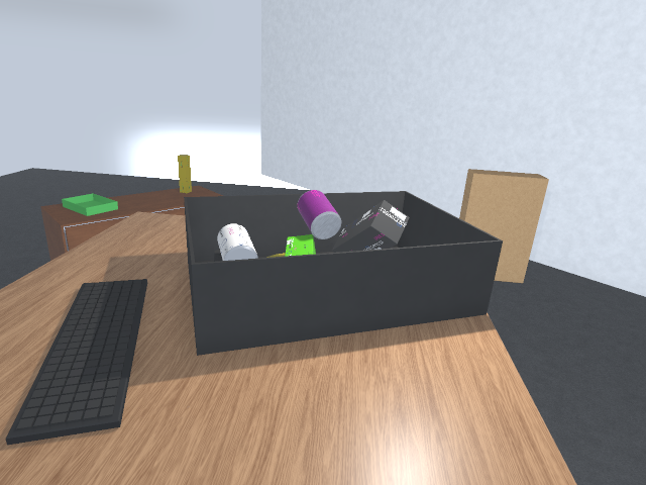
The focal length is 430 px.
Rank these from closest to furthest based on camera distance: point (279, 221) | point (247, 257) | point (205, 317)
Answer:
point (205, 317) < point (247, 257) < point (279, 221)

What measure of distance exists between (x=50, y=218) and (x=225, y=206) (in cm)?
110.1

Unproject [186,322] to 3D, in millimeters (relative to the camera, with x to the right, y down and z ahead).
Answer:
(-263, 155, 819)

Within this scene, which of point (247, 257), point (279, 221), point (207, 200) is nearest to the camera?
point (247, 257)

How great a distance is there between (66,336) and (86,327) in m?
0.04

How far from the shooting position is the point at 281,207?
1.10 metres

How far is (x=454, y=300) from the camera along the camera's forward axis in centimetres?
87.2

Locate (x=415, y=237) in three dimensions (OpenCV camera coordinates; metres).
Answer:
(0.253, -0.012, 1.163)

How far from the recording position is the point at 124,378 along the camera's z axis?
2.107ft

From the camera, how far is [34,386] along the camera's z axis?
61.5 cm

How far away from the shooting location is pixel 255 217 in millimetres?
1087

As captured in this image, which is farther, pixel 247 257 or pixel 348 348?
pixel 247 257

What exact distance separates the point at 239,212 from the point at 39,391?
580 mm

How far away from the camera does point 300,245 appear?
0.93m

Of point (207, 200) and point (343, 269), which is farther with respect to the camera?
point (207, 200)

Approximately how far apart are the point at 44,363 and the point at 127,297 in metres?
0.22

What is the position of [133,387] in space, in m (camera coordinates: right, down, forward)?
(-0.287, 0.220, 0.645)

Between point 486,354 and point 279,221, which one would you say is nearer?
point 486,354

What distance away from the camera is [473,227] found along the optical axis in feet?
3.05

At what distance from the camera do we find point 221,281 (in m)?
0.69

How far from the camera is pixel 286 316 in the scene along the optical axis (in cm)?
75.6

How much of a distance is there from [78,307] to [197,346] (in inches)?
10.96

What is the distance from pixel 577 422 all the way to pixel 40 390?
213.5cm
